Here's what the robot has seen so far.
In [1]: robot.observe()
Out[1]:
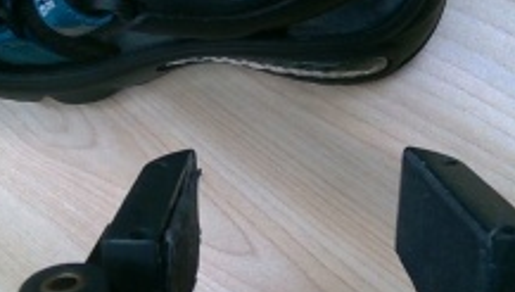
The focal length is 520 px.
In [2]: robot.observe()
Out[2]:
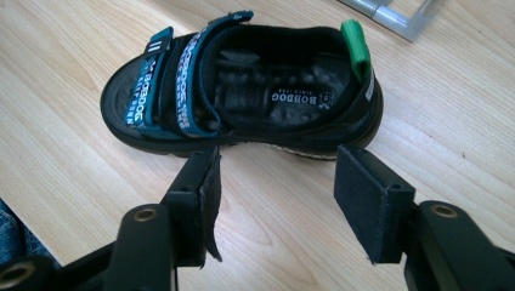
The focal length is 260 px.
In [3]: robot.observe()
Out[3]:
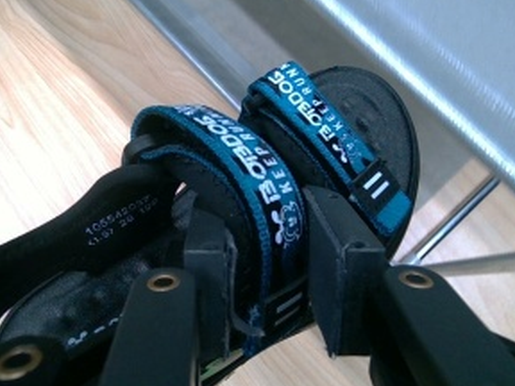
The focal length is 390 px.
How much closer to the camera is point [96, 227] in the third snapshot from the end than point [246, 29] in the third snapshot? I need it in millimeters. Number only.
192
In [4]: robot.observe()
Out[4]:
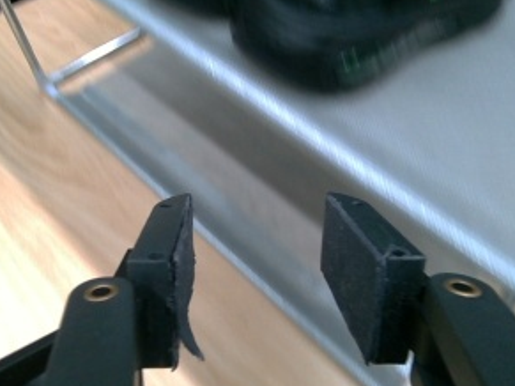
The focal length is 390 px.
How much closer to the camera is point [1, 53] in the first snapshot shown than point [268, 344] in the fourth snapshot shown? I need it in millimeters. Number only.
126
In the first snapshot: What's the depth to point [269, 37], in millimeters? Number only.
166
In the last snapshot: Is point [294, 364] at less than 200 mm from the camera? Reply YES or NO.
NO
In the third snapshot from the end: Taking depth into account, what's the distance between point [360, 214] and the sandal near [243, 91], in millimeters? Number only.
121
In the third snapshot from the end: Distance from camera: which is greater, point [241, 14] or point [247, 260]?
point [247, 260]
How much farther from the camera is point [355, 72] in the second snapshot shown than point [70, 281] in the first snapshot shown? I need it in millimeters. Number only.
35
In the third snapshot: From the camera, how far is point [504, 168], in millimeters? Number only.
164
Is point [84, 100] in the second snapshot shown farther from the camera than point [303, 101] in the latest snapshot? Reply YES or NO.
YES
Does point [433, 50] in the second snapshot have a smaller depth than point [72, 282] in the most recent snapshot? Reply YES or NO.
YES
